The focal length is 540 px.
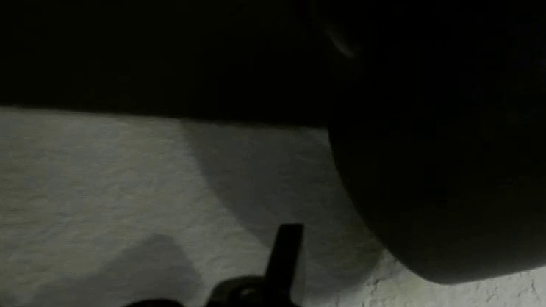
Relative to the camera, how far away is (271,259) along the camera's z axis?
134 millimetres

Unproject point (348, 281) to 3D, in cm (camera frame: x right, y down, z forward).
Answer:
(3.0, 5.1, 21.1)

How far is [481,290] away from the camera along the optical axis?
23.4 cm

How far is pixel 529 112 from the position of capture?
0.131 meters

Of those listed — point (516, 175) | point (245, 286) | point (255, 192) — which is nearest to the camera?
point (245, 286)

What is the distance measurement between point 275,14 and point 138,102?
63 mm

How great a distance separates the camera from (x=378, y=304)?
8.27 inches

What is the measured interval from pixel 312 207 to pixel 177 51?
8.2 centimetres

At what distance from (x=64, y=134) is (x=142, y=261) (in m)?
0.055

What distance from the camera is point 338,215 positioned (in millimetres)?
229

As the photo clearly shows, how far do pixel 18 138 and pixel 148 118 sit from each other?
0.148 ft

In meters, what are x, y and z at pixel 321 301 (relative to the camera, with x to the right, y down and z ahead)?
(0.019, 0.057, 0.202)

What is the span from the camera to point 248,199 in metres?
0.218

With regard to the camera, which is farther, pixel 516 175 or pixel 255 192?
pixel 255 192

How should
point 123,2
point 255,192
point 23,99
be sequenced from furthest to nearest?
point 255,192 > point 23,99 > point 123,2

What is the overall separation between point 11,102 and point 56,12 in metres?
0.044

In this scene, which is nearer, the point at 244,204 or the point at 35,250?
the point at 35,250

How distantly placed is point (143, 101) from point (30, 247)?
0.065m

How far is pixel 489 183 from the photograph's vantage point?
14.2 centimetres

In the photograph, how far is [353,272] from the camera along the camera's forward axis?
0.702ft

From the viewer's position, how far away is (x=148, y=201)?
7.92 inches

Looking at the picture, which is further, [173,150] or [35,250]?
[173,150]

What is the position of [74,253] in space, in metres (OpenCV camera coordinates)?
(-0.063, 0.032, 0.182)
